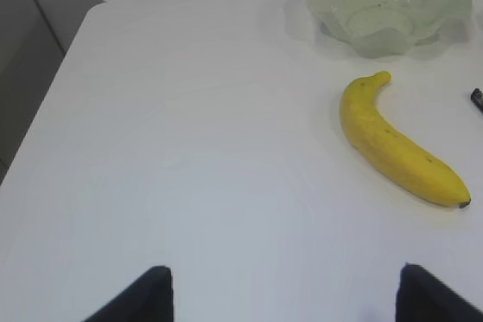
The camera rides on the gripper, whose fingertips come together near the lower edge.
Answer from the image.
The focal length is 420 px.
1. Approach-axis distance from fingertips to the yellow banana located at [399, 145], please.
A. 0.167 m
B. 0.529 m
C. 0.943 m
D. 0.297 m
D
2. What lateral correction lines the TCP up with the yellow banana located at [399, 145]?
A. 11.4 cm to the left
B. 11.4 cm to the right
B
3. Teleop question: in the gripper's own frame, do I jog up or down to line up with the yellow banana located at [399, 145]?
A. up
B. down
B
